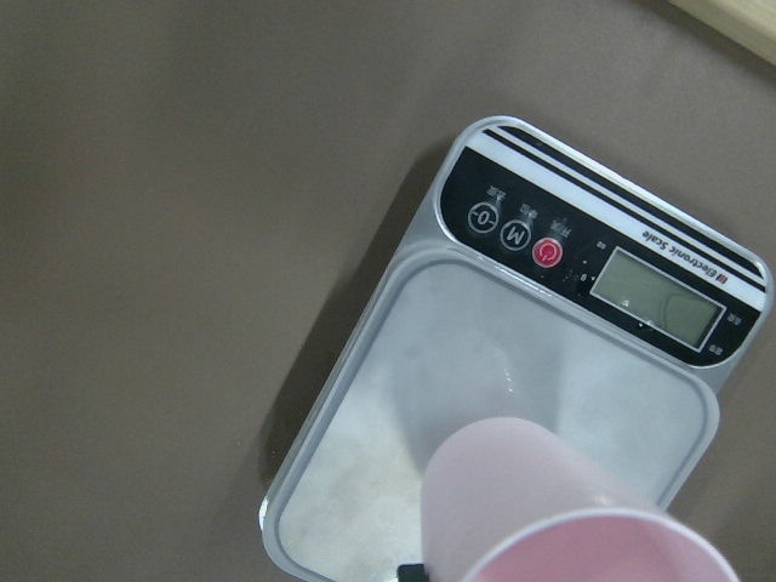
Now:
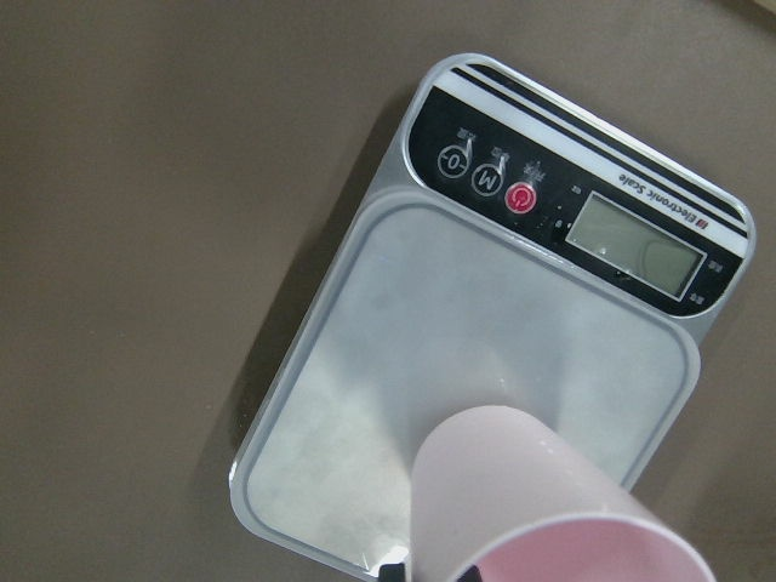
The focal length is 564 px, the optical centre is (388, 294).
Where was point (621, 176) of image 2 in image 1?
[644, 233]
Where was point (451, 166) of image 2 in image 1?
[481, 222]
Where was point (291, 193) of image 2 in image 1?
[325, 241]
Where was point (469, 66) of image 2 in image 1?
[500, 128]
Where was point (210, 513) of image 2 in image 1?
[238, 545]
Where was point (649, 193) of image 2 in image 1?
[671, 249]
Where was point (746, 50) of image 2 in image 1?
[766, 110]
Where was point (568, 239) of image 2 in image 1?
[592, 292]
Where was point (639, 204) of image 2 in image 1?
[662, 259]
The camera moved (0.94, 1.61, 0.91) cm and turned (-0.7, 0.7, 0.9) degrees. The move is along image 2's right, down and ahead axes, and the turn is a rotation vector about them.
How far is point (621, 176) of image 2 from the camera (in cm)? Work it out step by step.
Same point in image 1: (644, 233)
Lens distortion: small
Corrected for the turn = (644, 233) rotated by (0.7, -0.7, -0.9) degrees = (635, 222)
Disparity in y = 222 - 176 = 46 px
Pixels from centre = 222 - 294 = -72 px
Depth = (focal length · move down - pixels from centre · move ahead) / disparity = (564 · 1.61 - (-72) · 0.91) / 46 = (908.04 - (-65.52)) / 46 = 973.56 / 46 = 21.2 cm
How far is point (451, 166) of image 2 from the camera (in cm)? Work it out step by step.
Same point in image 1: (481, 222)
Lens distortion: small
Corrected for the turn = (481, 222) rotated by (0.7, -0.7, -0.9) degrees = (473, 214)
Disparity in y = 214 - 166 = 48 px
Pixels from centre = 214 - 294 = -80 px
Depth = (focal length · move down - pixels from centre · move ahead) / disparity = (564 · 1.61 - (-80) · 0.91) / 48 = (908.04 - (-72.8)) / 48 = 980.84 / 48 = 20.4 cm
